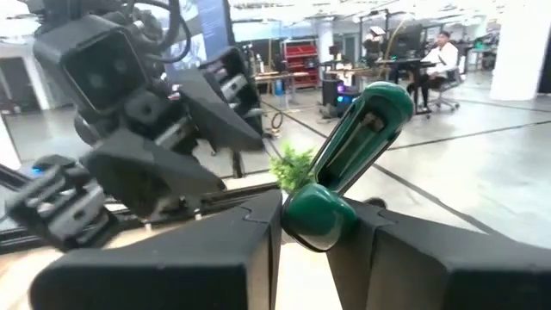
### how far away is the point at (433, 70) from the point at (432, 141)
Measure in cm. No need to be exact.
About 126 centimeters.

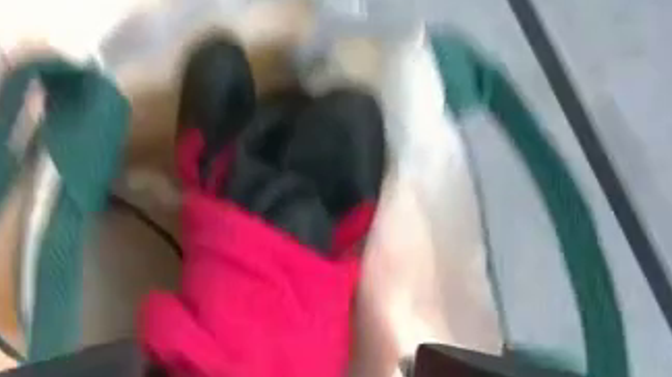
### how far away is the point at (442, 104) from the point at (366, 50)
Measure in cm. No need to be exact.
About 3 centimeters.

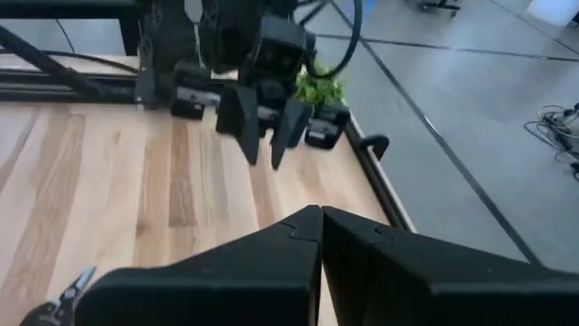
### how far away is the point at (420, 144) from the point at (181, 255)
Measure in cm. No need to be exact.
About 201 centimeters.

